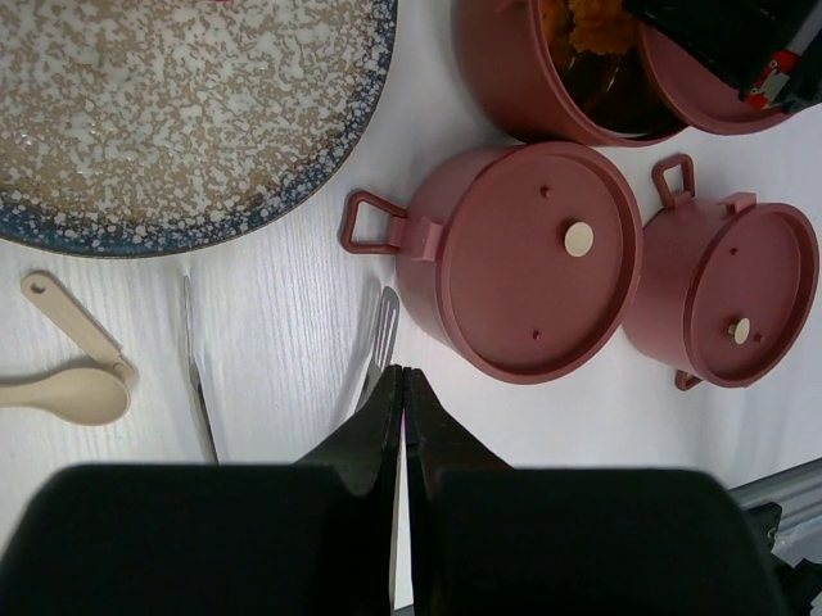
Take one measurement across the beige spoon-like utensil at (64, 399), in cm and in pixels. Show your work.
Actual size ~ 2.7 cm
Opposite edges: (64, 371), (64, 419)
Apparent size = 419 - 371 = 48 px
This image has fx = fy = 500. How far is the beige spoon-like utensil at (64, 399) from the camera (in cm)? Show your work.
Depth = focal length * actual size / apparent size = 500 * 2.7 / 48 = 28.1 cm
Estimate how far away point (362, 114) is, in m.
0.28
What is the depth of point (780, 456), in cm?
58.4
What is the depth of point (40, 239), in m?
0.23
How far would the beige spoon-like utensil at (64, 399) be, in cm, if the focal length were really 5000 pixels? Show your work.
Depth = focal length * actual size / apparent size = 5000 * 2.7 / 48 = 281.2 cm
